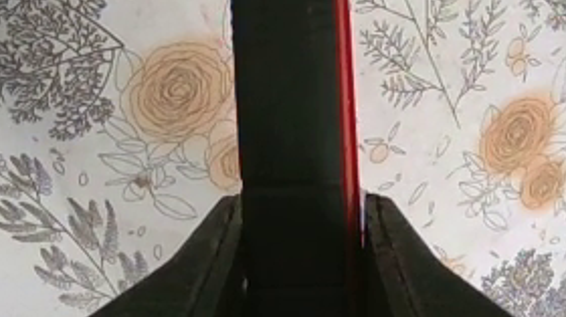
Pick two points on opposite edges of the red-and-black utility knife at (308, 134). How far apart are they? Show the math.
True size ≈ 1.8 cm
Opposite edges: (239, 138), (354, 132)
Size in the image = sqrt((354 - 239)^2 + (138 - 132)^2) = 115 px
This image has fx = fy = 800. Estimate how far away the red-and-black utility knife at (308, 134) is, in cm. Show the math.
Depth = focal length * true size / size in the image = 800 * 1.8 / 115 = 12.5 cm
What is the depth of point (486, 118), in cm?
36.4
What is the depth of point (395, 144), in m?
0.345
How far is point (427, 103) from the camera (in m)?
0.343
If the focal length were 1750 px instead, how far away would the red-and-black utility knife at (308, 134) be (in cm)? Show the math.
Depth = focal length * true size / size in the image = 1750 * 1.8 / 115 = 27.4 cm
